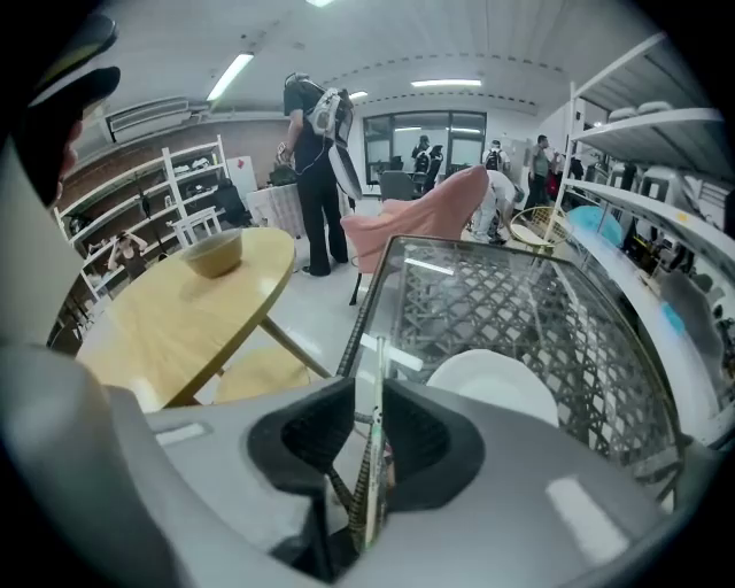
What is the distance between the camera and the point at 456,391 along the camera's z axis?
0.503 ft

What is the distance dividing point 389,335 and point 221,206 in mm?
3813

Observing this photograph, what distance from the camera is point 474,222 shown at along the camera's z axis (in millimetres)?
2213

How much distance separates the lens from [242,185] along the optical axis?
2.65 m

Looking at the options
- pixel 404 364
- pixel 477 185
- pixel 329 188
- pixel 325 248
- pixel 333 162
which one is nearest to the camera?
pixel 404 364

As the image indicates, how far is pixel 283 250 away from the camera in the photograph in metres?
0.29

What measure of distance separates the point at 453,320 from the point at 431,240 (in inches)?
11.44

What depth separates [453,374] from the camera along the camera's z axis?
0.532 ft

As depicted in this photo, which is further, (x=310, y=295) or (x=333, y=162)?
(x=310, y=295)

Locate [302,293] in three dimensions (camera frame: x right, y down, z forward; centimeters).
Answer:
(-56.3, 0.4, 139.2)

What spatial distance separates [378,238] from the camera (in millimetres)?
858

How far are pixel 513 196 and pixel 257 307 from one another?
274.3 cm

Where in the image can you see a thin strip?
(380,377)

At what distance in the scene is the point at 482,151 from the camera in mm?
3208

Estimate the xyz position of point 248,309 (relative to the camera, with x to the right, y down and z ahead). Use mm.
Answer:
(-137, 19, 172)

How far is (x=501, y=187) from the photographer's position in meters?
1.65

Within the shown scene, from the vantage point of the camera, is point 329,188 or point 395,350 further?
point 329,188

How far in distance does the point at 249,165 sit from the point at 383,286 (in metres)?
4.25
